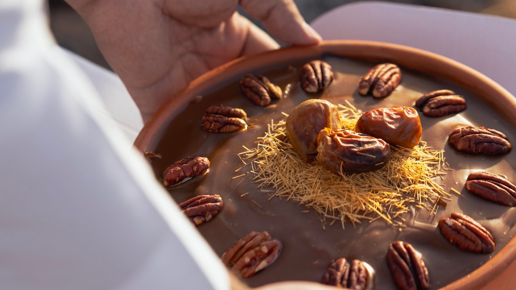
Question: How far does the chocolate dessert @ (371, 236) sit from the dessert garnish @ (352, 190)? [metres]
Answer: 0.033 m

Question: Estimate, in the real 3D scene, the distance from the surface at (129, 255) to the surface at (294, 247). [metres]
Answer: 0.129 m

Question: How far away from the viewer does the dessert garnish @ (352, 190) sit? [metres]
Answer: 0.544 m

